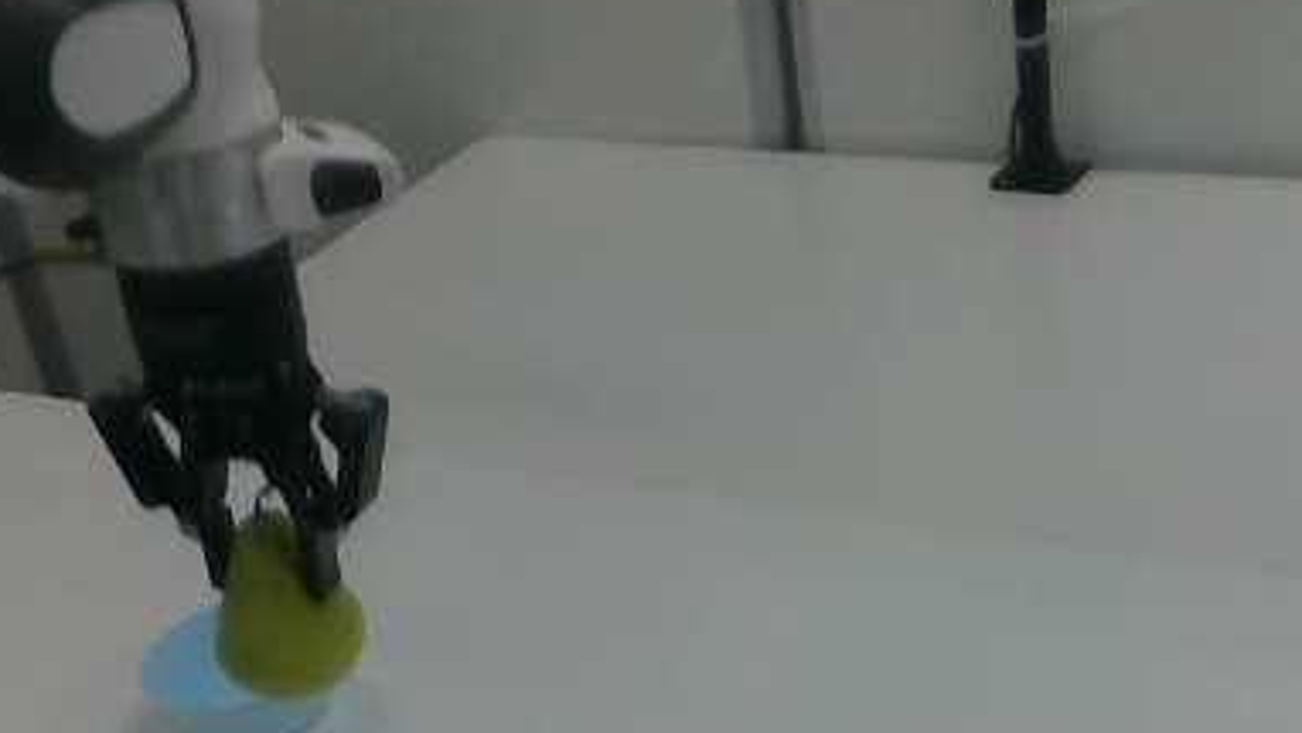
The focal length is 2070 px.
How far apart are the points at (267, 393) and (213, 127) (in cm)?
12.9
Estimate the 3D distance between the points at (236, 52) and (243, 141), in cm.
3.5
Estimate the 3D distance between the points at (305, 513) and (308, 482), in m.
0.022
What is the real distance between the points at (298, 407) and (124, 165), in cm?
13.3
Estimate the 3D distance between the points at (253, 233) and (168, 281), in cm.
4.5
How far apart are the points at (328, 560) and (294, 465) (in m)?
0.049
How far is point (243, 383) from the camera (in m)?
0.923
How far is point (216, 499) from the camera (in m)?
0.980
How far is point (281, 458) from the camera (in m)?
0.935
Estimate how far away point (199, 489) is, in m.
0.959
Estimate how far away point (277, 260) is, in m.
0.895
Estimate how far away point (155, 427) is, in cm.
97.2
